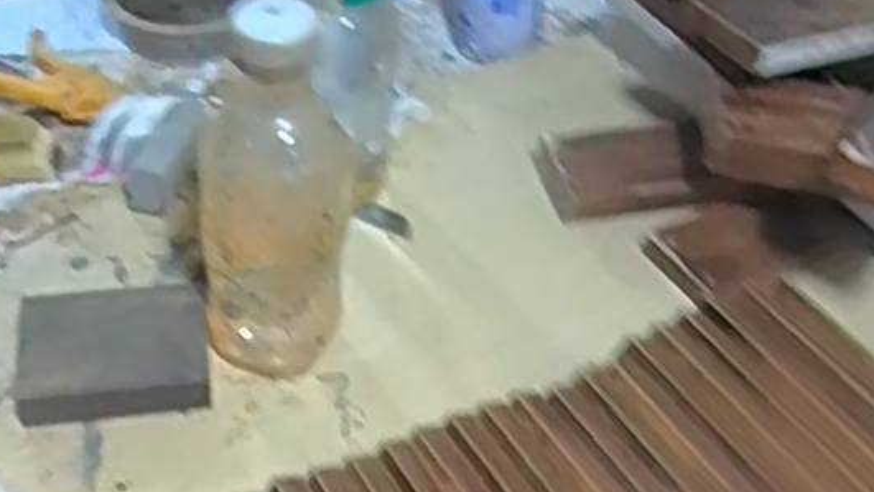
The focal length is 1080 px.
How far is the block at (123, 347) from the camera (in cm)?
57.3
